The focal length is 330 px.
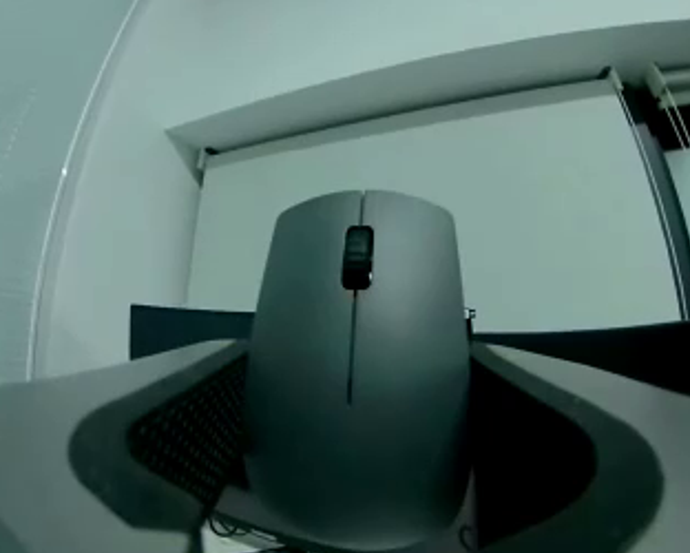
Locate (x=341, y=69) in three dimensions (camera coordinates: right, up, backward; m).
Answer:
(-0.012, 0.503, -0.715)

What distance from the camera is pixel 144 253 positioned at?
0.923 metres

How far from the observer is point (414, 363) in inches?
3.95

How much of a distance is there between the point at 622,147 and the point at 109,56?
1410mm

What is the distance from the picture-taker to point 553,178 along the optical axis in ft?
2.133

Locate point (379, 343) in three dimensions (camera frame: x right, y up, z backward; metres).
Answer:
(0.010, -0.020, -0.100)

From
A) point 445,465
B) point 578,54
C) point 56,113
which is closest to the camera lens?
point 445,465

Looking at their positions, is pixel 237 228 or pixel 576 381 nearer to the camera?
pixel 576 381

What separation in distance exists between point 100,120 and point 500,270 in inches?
42.80

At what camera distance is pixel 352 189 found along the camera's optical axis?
0.835 m

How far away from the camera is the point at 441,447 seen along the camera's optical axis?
98 mm

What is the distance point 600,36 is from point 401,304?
2.827 feet

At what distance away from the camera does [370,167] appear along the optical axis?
82.4cm

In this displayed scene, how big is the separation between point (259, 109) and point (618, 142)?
0.934m

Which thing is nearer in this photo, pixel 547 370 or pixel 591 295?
pixel 547 370

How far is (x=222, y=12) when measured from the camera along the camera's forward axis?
38.66 inches

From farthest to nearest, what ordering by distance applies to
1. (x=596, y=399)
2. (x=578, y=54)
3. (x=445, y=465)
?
1. (x=578, y=54)
2. (x=445, y=465)
3. (x=596, y=399)

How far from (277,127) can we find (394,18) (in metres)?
0.461

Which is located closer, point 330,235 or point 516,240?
point 330,235

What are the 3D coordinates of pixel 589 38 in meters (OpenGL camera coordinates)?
(0.558, 0.502, -0.514)

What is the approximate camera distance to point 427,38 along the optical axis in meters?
0.636

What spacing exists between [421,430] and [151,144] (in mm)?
1112

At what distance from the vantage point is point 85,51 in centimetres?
66.3
